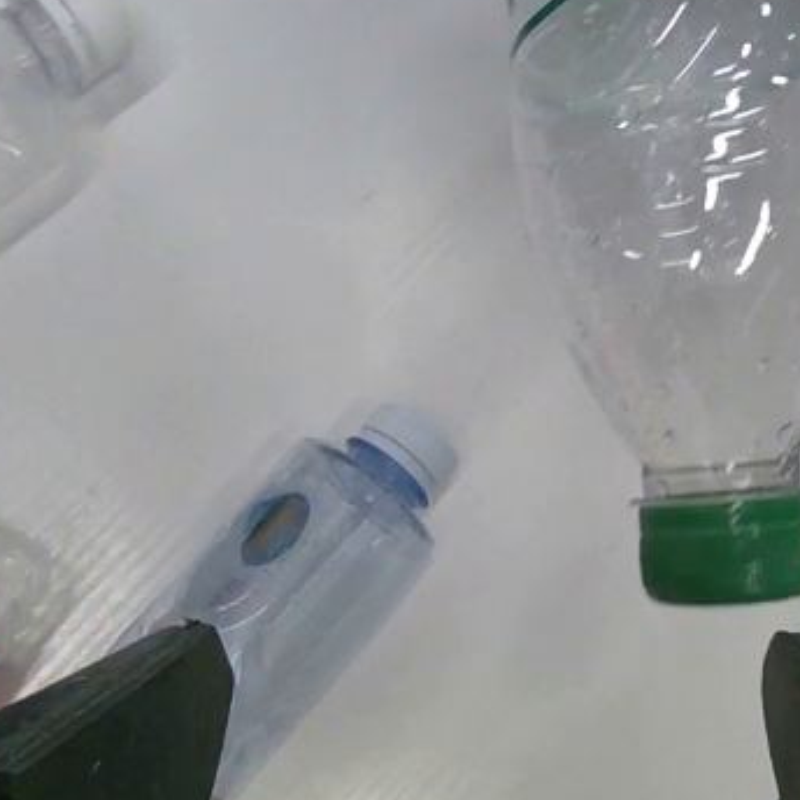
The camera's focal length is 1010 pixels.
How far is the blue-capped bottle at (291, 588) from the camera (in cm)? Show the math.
True span ~ 6.1 cm
Endpoints: (224, 527), (358, 649)
Span in pixels = sqrt((358 - 224)**2 + (649 - 527)**2) = 181 px
Distance from the camera = focal length * true span / span in pixels = 1010 * 6.1 / 181 = 34.0 cm
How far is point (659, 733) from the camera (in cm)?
37.7
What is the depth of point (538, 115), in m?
0.16
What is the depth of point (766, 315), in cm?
15.7
